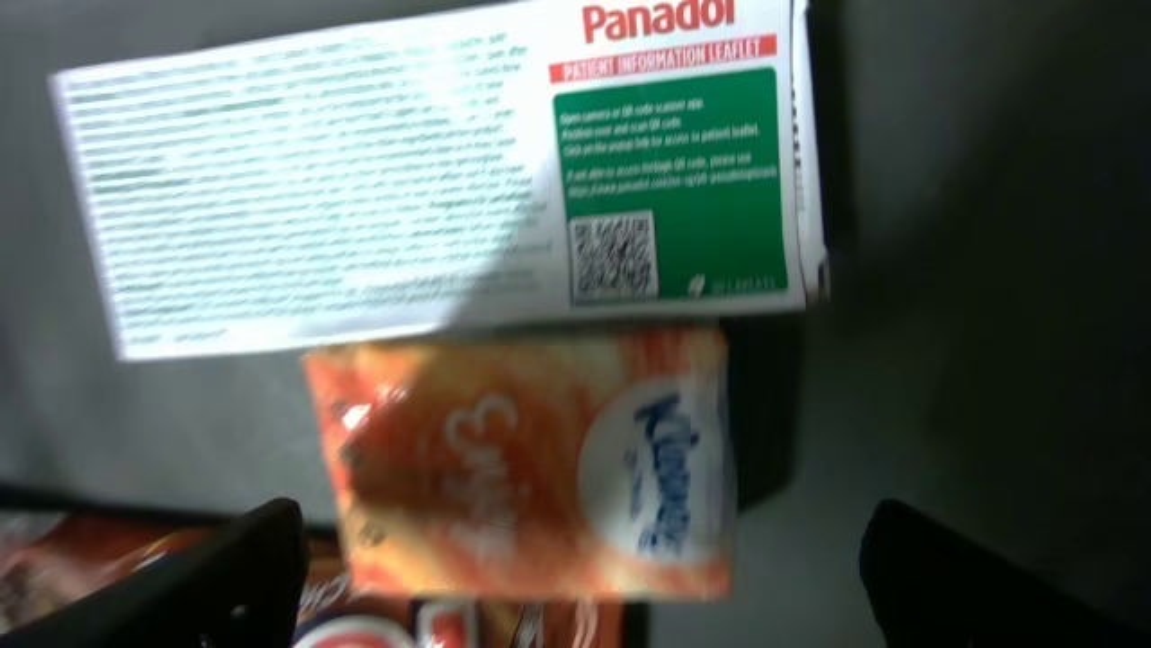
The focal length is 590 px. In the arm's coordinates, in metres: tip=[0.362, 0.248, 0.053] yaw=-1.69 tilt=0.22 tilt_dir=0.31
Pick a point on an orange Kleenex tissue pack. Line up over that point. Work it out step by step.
Orange Kleenex tissue pack: pixel (538, 458)
Where the gripper would land: (577, 512)
Offset right in the picture ≈ -0.006 m
Offset up in the picture ≈ 0.010 m
Picture right, in the arm's axes = (cos(yaw), sin(yaw)) = (cos(-1.69), sin(-1.69)) = (-0.119, -0.993)
Picture up, in the arm's axes = (-sin(yaw), cos(yaw)) = (0.993, -0.119)
Move = offset right × picture right + offset up × picture up = -0.006 × (-0.119, -0.993) + 0.010 × (0.993, -0.119) = (0.011, 0.005) m
Target = tip + move = (0.362, 0.248) + (0.011, 0.005) = (0.373, 0.253) m
Distance to move = √(0.011² + 0.005²) = 0.012 m
Lined up to begin with (within 0.02 m)? 0.012 < 0.02, so yes
